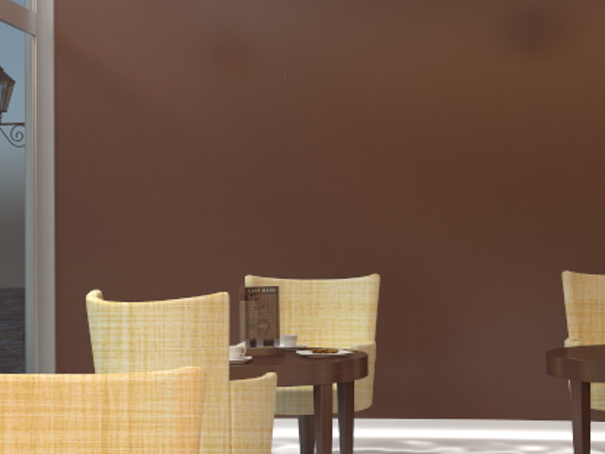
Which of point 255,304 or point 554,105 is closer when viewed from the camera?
point 255,304

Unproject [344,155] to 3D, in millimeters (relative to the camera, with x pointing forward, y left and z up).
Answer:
(7991, -263, 444)

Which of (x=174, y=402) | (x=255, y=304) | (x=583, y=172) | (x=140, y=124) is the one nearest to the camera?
(x=174, y=402)

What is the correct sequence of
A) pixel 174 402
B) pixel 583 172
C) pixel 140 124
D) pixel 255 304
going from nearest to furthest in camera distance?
pixel 174 402
pixel 255 304
pixel 583 172
pixel 140 124

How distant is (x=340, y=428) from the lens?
6.17 meters

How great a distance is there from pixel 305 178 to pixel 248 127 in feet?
1.59

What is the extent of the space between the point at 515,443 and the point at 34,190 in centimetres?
331

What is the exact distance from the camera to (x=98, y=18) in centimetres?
822

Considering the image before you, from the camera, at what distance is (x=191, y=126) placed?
814 centimetres

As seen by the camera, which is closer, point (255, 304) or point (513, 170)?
point (255, 304)

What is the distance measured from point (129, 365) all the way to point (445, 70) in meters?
3.61

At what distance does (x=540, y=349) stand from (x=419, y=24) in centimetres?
211

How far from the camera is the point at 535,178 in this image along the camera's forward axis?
25.4ft

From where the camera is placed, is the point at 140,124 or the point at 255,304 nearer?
the point at 255,304

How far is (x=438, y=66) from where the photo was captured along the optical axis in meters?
7.88

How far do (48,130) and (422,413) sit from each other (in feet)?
9.60

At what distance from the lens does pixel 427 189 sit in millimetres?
7893

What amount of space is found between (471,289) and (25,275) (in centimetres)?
271

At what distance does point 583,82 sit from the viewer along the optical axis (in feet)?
25.1

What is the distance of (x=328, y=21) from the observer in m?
8.01

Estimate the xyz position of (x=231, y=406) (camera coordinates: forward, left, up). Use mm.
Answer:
(4973, 270, -680)

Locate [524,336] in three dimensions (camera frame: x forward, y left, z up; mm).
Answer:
(7754, -1332, -656)

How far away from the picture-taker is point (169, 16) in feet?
26.8
